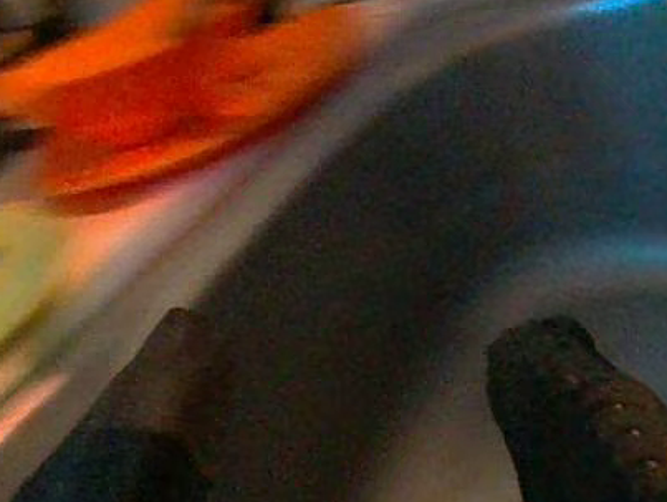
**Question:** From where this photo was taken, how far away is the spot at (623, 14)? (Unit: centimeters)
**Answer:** Depth: 33.7 cm.

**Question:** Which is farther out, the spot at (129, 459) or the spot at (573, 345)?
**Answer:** It's the spot at (573, 345).

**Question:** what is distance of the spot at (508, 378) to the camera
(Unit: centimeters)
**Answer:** Close to 9.4 cm.

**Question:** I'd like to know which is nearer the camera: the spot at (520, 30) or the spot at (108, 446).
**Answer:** The spot at (108, 446) is nearer.

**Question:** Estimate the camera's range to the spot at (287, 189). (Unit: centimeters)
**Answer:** Maybe 30.7 cm.

